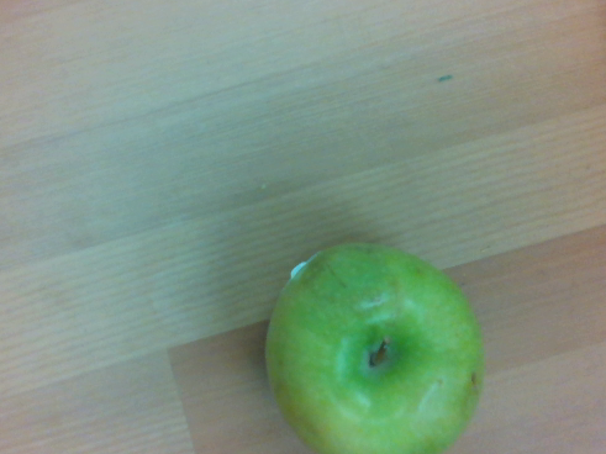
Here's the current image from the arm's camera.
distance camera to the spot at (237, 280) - 276 mm
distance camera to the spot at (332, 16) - 278 mm
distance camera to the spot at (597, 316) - 289 mm
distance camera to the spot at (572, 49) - 288 mm
